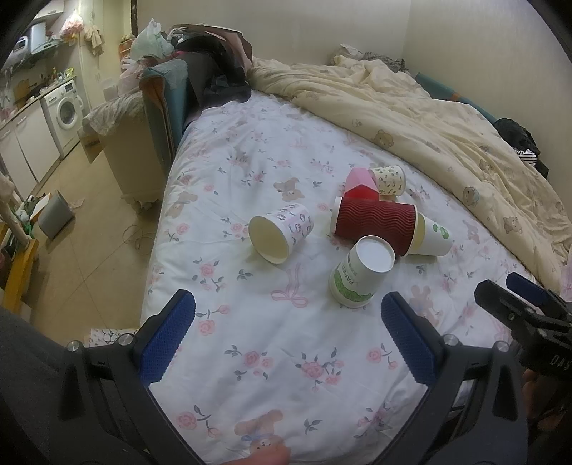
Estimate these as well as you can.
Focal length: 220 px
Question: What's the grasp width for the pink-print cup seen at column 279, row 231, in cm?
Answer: Approx. 5.9 centimetres

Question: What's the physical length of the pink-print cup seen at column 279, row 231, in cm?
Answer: Approx. 8.9 centimetres

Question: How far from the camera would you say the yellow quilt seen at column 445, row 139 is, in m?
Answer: Approx. 0.566 metres

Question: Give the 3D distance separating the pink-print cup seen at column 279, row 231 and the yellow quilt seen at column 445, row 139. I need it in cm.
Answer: Approx. 70.5 centimetres

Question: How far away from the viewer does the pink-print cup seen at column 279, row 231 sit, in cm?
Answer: Approx. 26.1 centimetres

